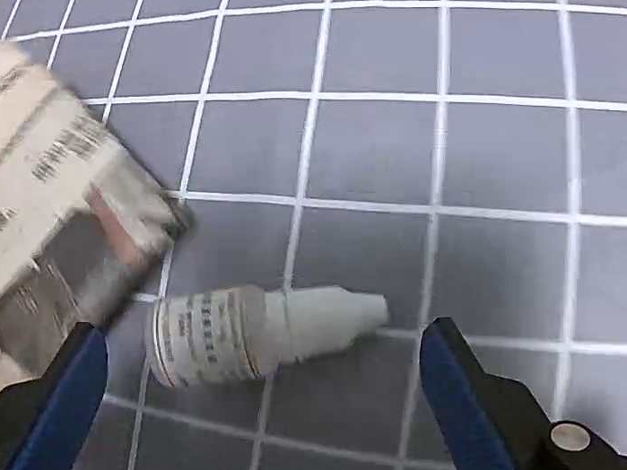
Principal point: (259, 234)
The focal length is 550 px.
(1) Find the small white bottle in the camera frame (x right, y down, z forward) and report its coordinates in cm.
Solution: (-0.2, 3.5, 13.0)
